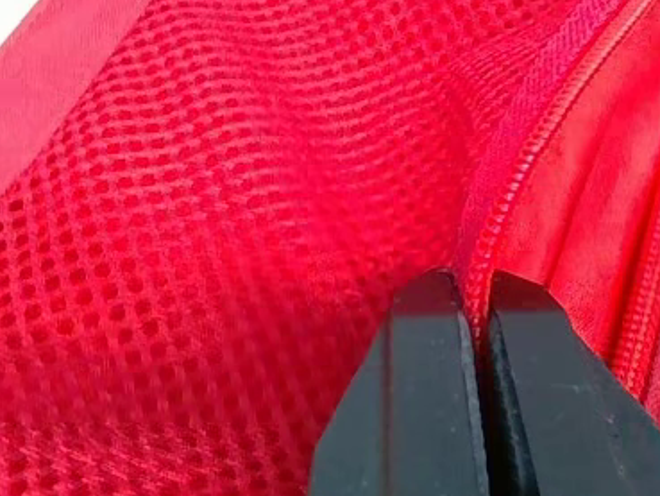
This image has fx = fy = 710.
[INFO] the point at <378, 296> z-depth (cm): 10.2
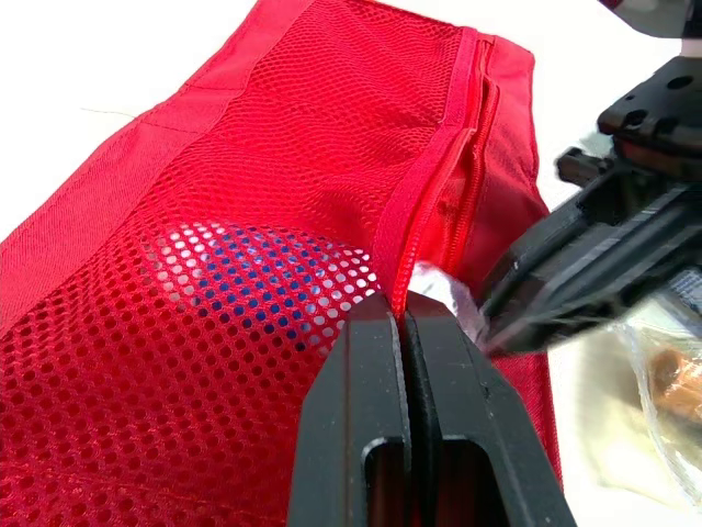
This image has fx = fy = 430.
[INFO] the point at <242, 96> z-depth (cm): 19.0
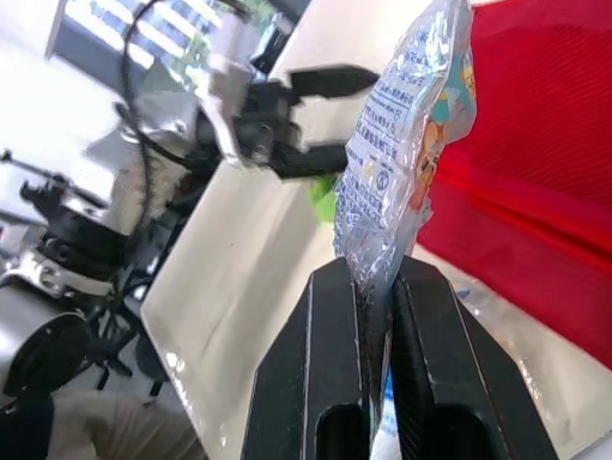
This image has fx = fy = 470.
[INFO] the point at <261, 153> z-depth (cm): 33.0
